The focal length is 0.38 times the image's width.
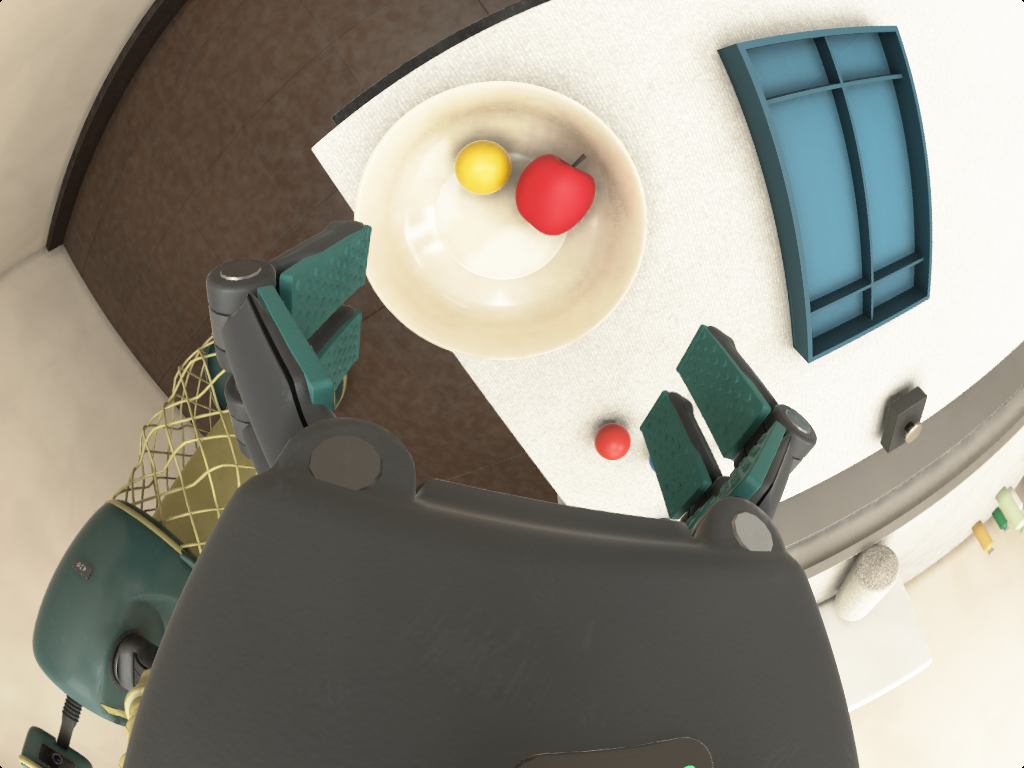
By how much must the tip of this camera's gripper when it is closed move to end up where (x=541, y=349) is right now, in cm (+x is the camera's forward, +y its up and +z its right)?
(11.9, 0.7, 1.5)

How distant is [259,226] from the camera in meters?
1.015

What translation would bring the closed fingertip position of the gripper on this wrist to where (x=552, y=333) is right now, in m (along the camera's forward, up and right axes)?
(0.122, 0.017, 0.022)

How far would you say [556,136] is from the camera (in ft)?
0.644

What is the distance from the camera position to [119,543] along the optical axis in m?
0.450

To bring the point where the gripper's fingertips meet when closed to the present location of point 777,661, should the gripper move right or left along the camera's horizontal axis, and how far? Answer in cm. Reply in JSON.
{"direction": "right", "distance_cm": 2.6}

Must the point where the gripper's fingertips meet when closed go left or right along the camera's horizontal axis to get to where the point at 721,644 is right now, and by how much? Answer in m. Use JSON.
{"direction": "right", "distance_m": 0.017}

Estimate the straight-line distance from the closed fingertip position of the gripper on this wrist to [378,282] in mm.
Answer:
138

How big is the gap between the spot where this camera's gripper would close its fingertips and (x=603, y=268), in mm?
135

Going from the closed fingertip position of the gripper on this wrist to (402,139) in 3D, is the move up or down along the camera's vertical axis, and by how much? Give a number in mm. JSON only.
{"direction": "up", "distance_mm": 121}

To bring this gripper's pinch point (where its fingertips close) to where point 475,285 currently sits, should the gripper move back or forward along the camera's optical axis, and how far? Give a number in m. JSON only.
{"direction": "forward", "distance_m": 0.135}

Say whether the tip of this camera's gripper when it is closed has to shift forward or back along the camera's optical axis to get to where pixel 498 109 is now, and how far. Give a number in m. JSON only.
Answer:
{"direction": "forward", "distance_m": 0.053}

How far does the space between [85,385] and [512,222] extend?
7.168 ft

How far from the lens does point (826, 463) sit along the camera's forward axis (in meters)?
0.386

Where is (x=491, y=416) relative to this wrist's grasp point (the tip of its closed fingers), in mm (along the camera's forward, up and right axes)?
(1326, -139, -82)

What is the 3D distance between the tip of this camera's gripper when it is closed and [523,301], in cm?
14.3

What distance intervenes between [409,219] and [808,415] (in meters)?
0.435

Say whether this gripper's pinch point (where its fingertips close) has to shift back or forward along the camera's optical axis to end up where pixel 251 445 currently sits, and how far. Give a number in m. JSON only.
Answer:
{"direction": "back", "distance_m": 0.053}

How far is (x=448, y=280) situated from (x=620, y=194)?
0.421ft

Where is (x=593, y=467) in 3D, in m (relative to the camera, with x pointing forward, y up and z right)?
(0.384, -0.086, 0.084)
